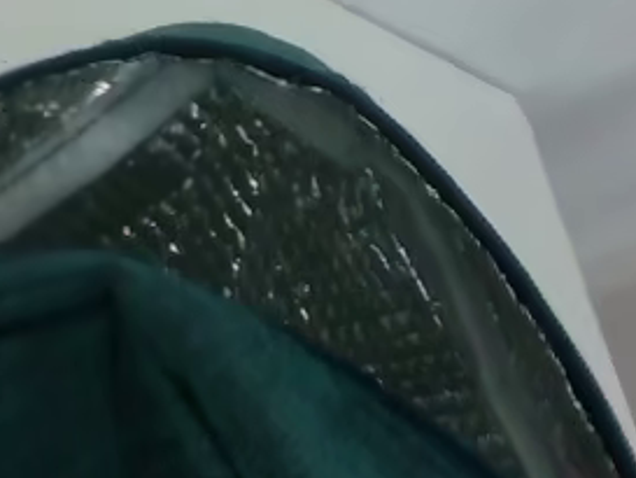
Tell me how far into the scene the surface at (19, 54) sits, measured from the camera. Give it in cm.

about 48.6 cm

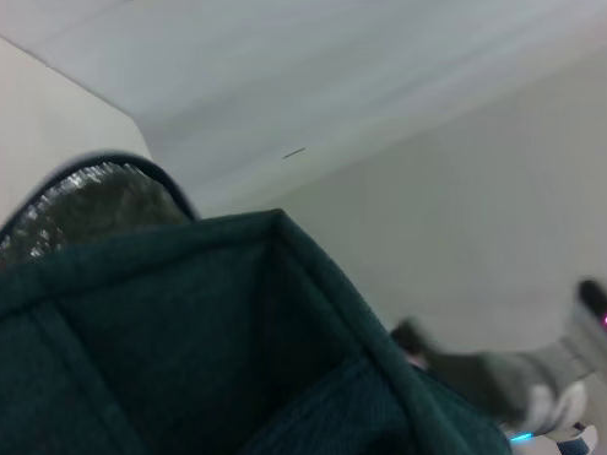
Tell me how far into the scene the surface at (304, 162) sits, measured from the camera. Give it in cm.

about 142.3 cm

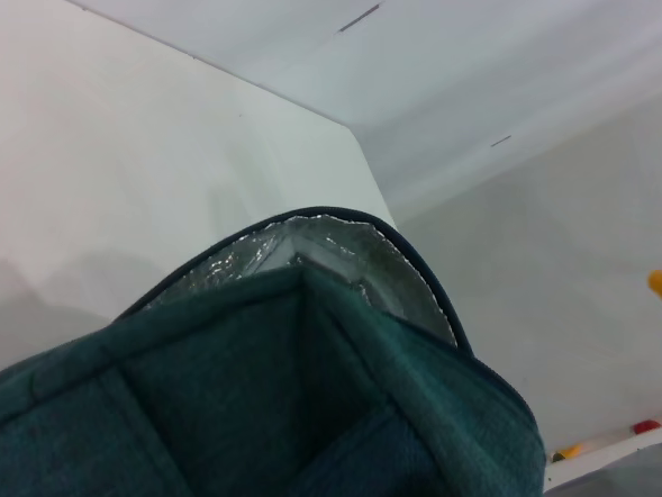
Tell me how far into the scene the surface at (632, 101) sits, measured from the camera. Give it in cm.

about 144.0 cm

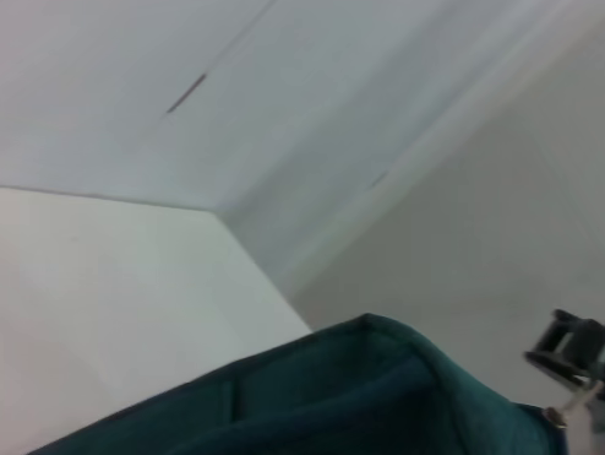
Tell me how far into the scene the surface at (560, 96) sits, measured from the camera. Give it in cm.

about 151.3 cm

